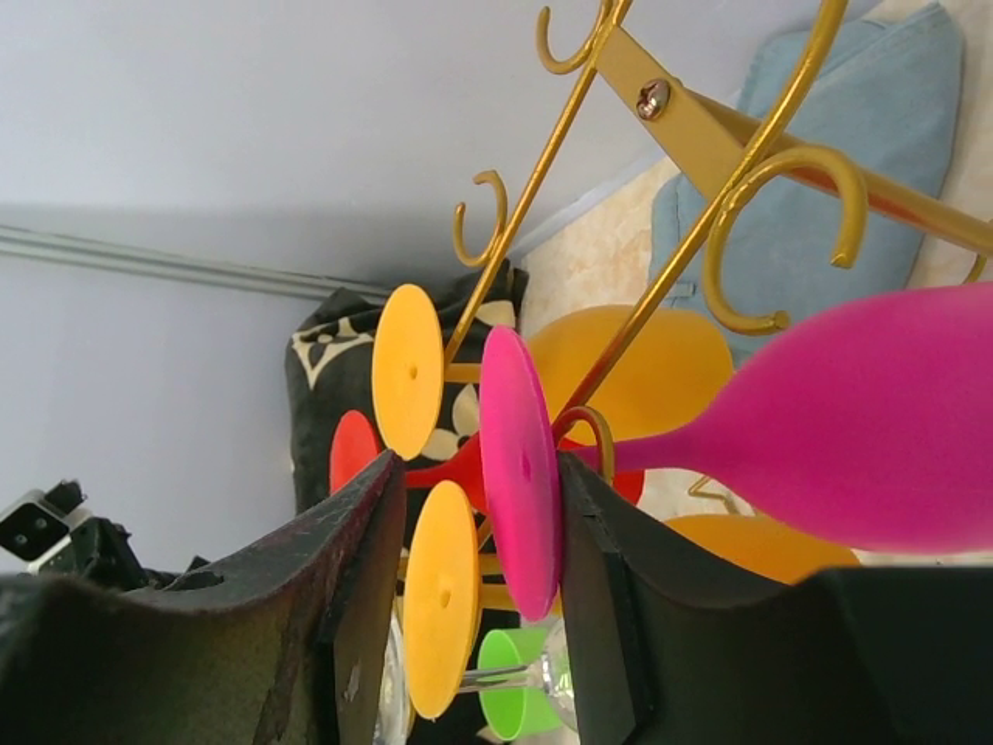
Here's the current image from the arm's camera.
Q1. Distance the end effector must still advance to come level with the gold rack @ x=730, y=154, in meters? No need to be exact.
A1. 0.04 meters

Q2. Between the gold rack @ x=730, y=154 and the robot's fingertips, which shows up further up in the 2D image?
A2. the gold rack @ x=730, y=154

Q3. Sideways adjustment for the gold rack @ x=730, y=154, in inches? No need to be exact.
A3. 2 inches to the right

